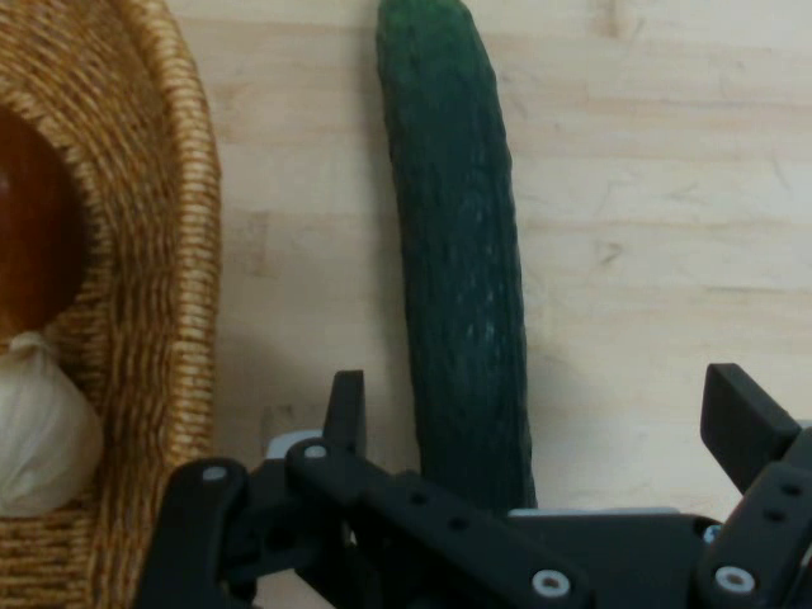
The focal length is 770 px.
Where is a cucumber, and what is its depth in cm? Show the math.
Pixel: (449, 152)
Edges: (402, 259), (517, 247)
Size in pixels = √((517 − 402)² + (259 − 247)²) = 116 px
True size ≈ 3.6 cm
Depth = focal length × true size ÷ size in pixels = 770 × 3.6 ÷ 116 = 23.9 cm
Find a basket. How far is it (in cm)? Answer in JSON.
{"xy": [97, 72], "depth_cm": 25.9}
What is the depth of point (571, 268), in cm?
27.4
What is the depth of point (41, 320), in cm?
22.6
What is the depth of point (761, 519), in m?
0.107
